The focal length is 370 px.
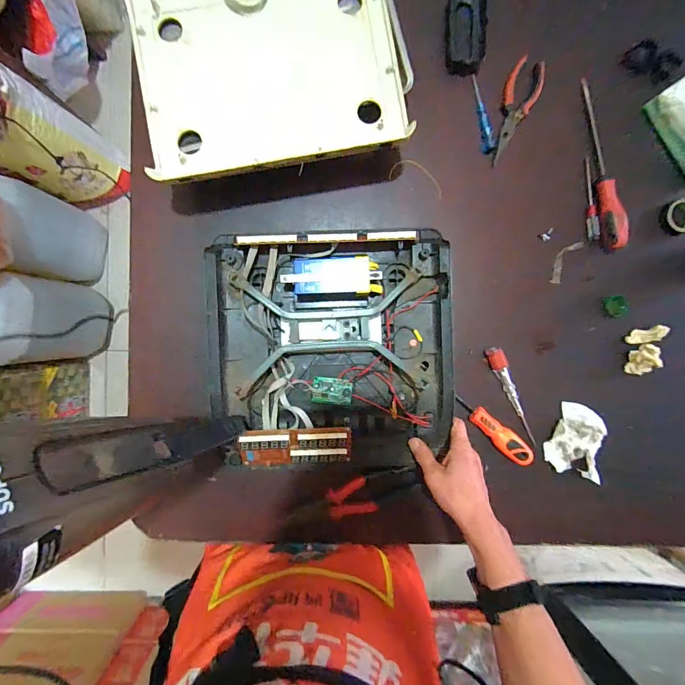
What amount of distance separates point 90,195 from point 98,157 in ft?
0.412

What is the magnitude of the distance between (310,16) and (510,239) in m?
0.423

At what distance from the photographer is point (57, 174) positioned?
41.17 inches

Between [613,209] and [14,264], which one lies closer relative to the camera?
[613,209]

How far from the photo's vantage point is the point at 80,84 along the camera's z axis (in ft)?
4.066

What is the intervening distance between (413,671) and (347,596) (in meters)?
0.094

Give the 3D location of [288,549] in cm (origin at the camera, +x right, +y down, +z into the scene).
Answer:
(-7.7, 29.5, 52.5)

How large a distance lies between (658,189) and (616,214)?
10.6cm

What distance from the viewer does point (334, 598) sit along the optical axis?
41.8cm

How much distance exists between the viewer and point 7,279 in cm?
87.9

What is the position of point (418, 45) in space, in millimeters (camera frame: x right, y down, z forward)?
(111, -436, 543)

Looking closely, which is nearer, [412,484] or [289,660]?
[289,660]

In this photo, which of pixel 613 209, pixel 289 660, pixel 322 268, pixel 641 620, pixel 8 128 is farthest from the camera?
pixel 641 620

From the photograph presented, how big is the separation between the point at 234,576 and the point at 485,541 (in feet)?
1.052

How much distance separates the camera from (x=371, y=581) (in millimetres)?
470

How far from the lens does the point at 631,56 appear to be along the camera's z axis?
552mm

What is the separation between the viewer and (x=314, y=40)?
0.508m

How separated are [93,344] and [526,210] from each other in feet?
4.318

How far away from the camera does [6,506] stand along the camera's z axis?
0.196 meters

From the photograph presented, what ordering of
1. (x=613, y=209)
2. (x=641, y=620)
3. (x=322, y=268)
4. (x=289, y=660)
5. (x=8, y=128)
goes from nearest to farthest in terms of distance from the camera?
1. (x=289, y=660)
2. (x=322, y=268)
3. (x=613, y=209)
4. (x=8, y=128)
5. (x=641, y=620)

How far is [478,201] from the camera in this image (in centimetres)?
56.1

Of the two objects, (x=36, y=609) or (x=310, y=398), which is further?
(x=36, y=609)

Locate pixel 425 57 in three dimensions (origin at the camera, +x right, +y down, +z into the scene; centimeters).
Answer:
(12.2, -41.9, 54.2)
